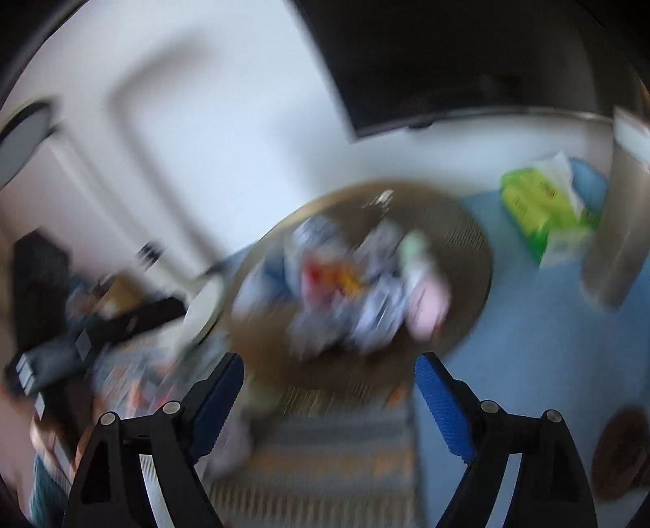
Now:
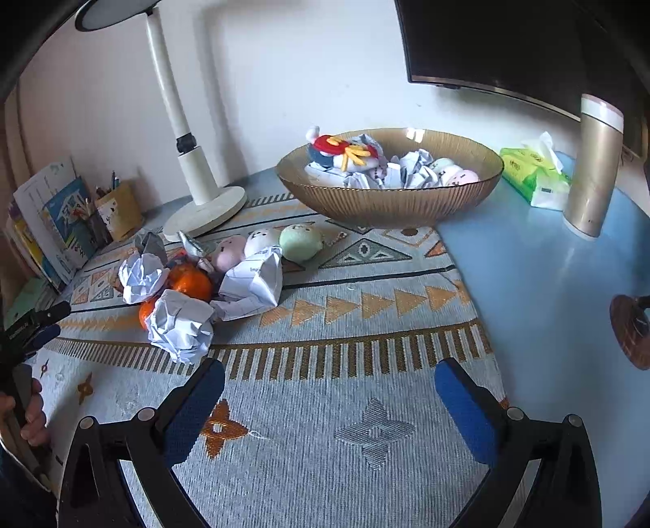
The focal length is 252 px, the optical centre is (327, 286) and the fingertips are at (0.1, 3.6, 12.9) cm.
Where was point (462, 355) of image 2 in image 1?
[389, 523]
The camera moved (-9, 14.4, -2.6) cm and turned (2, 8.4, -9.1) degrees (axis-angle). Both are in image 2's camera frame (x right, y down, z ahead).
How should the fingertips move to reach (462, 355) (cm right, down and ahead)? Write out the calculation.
Match in image 1: (389, 523)
Lens distortion: too large to triangulate
Depth: about 14.6 cm
Right of the camera: about 9.0 cm
Down from the camera: about 4.6 cm
Offset = (right, down, depth) - fingertips = (9.0, 4.6, 14.6) - (0.1, 3.6, 12.9) = (8.9, 1.0, 1.7) cm
Between the fingers? no
